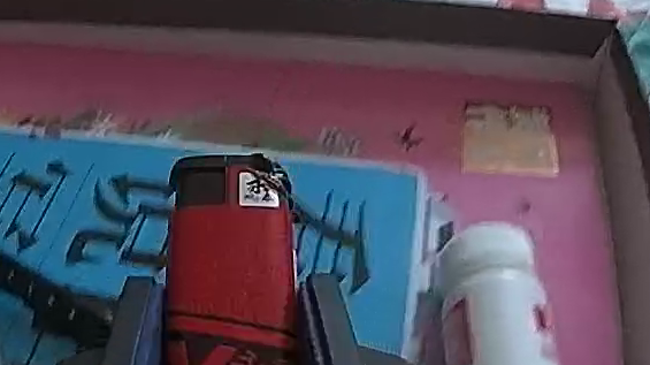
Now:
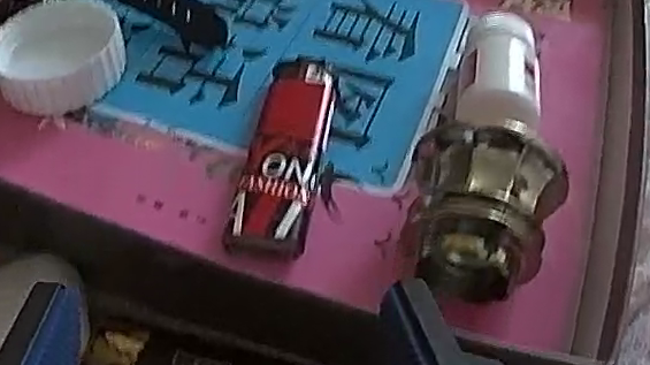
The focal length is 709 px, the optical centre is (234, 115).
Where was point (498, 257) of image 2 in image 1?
out of view
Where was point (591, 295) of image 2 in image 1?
out of view
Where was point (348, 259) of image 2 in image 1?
out of view
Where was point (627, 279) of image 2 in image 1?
out of view
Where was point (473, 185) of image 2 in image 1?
out of view
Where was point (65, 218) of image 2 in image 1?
out of view
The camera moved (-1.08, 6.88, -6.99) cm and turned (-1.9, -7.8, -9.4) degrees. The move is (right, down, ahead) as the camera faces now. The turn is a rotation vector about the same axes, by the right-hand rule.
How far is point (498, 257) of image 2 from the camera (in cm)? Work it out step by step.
In image 1: out of view, so can't triangulate
Depth ~ 15.6 cm
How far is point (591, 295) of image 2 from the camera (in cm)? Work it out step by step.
In image 1: out of view, so can't triangulate
Depth ~ 16.2 cm
